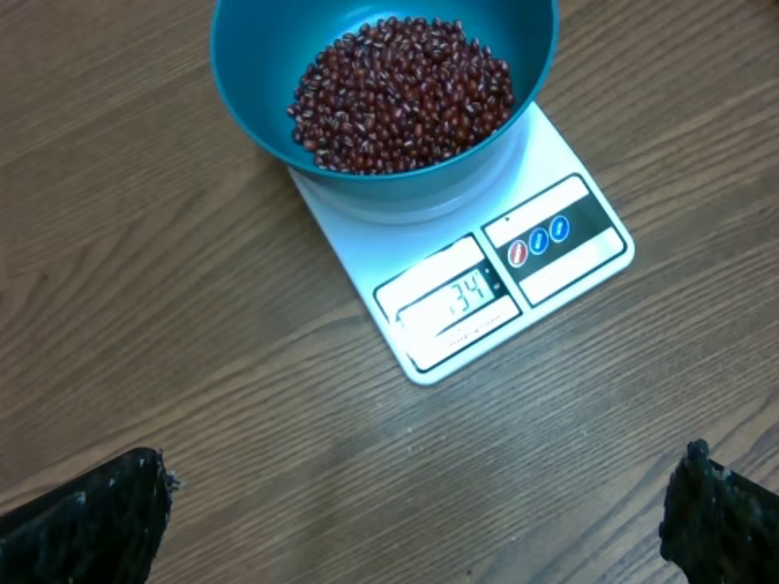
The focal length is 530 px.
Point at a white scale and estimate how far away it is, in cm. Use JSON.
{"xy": [464, 266], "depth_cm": 30.6}
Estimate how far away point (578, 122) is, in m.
0.347
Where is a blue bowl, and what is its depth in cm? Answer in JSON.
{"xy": [270, 34], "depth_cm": 29.2}
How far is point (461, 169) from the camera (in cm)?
24.9
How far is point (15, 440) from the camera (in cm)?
31.8
